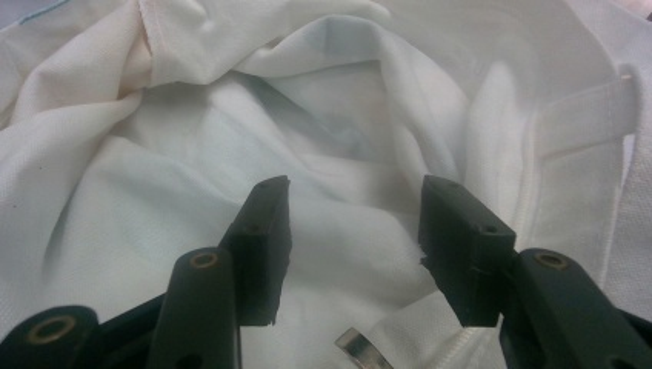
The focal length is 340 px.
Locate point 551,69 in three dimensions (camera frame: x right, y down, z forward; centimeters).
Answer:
(9.4, -4.8, 13.8)

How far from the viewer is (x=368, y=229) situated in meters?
0.146

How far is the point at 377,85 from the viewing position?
180 mm

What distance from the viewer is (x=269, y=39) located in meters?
0.183

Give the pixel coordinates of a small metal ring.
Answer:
[354, 343]

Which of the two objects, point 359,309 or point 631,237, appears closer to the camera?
point 631,237

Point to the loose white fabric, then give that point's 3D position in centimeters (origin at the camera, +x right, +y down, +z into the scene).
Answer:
(232,116), at (-5.2, -3.9, 18.9)

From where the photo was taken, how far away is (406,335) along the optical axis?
11.2cm

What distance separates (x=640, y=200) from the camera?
3.73 inches

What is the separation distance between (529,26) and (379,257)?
0.124 m

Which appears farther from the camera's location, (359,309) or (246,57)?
(246,57)

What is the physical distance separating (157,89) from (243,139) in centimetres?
7.7

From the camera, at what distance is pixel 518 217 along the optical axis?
0.116 metres

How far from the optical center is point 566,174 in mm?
114

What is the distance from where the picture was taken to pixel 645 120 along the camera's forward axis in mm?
97

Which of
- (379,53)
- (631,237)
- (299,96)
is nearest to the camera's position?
(631,237)

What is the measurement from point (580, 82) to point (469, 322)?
0.106 metres

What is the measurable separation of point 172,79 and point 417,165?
15.0cm

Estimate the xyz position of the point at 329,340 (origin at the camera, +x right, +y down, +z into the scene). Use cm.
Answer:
(0.2, 6.4, 13.7)
